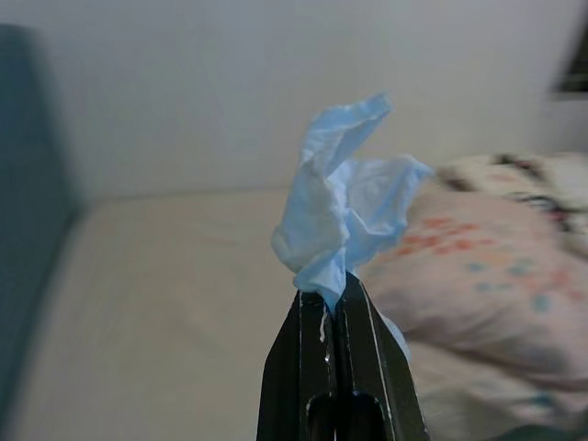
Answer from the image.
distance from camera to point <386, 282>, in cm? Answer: 70.2 centimetres from the camera.
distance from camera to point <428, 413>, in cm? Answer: 60.4 centimetres from the camera.
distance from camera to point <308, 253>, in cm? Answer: 10.0 centimetres from the camera.
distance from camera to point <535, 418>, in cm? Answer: 60.2 centimetres from the camera.
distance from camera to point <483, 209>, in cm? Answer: 89.7 centimetres from the camera.
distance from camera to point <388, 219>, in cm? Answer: 11.1 centimetres from the camera.
